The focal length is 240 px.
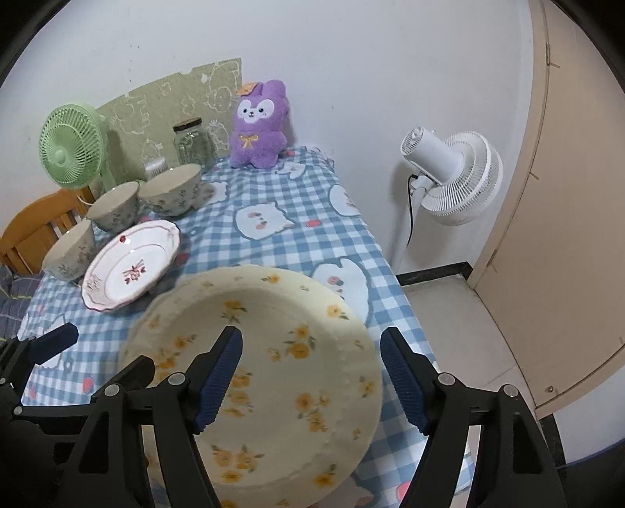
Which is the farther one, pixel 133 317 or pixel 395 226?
pixel 395 226

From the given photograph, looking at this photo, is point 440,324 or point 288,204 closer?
point 288,204

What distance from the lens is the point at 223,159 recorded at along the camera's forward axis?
0.566 meters

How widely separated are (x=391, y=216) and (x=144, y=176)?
2.753 ft

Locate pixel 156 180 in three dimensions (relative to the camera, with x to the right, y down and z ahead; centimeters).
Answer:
(-29.6, -16.8, 37.0)

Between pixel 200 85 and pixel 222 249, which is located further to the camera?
pixel 200 85

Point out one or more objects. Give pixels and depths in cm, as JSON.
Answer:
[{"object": "top plate", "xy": [270, 364], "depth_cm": 18.1}, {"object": "white floor fan", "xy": [453, 176], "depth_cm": 50.2}]

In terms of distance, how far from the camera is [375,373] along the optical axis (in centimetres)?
14.9

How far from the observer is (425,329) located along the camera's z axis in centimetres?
100.1

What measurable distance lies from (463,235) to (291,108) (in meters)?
0.950

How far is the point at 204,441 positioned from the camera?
13.1 cm

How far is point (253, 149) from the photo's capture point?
1.546 feet

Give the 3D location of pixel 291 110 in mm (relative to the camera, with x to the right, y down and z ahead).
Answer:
(-51, -410, 524)

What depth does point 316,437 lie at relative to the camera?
0.125 meters

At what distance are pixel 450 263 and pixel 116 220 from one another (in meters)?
1.369

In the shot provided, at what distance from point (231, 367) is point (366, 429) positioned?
0.092m

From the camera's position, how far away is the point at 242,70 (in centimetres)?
42.1

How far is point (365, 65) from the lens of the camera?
1.479 feet
